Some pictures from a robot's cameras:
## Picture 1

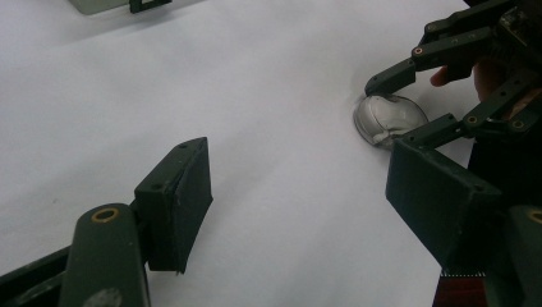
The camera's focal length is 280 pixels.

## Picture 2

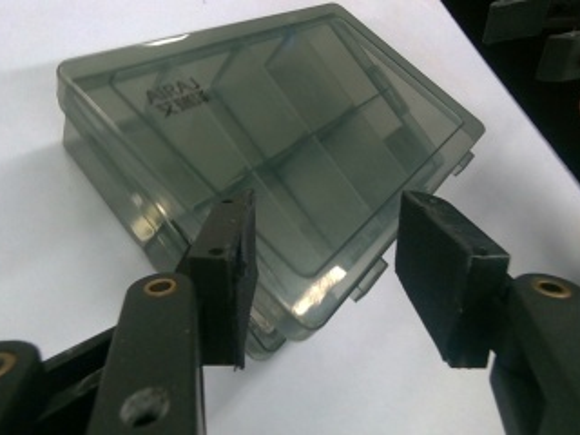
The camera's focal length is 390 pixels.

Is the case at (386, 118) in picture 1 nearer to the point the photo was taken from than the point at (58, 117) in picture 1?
No.

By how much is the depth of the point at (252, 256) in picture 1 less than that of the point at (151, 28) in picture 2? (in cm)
9.7

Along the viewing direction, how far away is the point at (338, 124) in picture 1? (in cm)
20.3

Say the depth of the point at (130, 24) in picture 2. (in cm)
22.7

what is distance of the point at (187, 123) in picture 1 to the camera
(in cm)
15.2

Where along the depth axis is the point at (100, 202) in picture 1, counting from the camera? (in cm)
11.9

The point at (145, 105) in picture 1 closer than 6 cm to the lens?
No.

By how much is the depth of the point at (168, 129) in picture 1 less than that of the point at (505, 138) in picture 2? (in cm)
29.3

